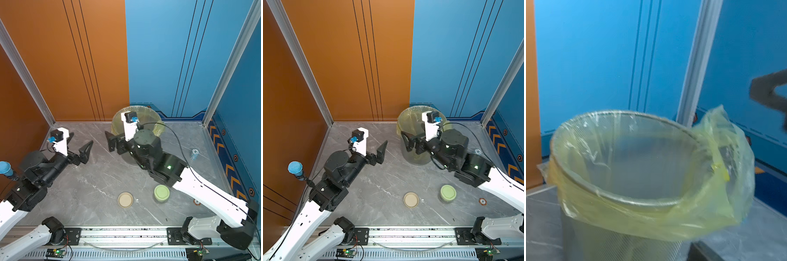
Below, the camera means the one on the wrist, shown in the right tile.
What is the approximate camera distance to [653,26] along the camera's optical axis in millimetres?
745

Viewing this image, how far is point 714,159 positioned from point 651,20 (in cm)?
50.4

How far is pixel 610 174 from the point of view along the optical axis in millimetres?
518

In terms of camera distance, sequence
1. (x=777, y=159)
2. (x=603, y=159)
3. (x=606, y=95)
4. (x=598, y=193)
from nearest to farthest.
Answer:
(x=598, y=193) → (x=603, y=159) → (x=606, y=95) → (x=777, y=159)

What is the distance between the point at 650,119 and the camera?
51.2cm

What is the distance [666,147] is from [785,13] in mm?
500

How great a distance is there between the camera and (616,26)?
2.132 feet

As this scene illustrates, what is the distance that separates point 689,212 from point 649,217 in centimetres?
4.6

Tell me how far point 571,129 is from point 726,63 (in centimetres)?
62.8

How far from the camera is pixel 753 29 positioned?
810mm

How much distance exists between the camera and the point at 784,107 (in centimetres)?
21.7

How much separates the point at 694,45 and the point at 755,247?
596 millimetres

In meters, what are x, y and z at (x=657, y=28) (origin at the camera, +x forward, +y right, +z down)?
(0.761, -0.003, -0.296)

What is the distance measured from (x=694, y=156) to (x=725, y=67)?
52.8 cm

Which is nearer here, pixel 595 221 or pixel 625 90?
pixel 595 221

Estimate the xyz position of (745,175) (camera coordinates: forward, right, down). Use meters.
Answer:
(0.351, 0.102, 0.052)

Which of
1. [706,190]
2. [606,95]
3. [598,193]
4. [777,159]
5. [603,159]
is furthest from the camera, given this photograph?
[777,159]

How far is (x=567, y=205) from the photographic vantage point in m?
0.307

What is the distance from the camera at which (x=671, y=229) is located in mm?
306

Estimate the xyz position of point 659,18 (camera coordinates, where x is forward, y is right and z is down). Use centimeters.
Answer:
(75.1, 0.4, -32.0)

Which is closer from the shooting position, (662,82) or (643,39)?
(643,39)

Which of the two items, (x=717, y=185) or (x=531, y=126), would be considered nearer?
(x=717, y=185)

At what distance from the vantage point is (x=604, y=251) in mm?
351
